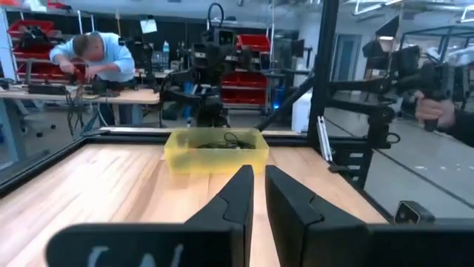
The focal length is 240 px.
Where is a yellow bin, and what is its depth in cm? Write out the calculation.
Location: (193, 156)
Opposite edges: (164, 151), (268, 149)
Apparent size = √((268 - 164)² + (151 - 149)²) = 104 px
Actual size ≈ 24.6 cm
Depth = focal length · actual size / apparent size = 240 · 24.6 / 104 = 56.8 cm
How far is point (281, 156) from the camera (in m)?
0.73
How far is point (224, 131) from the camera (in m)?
0.74
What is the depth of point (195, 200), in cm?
47.6
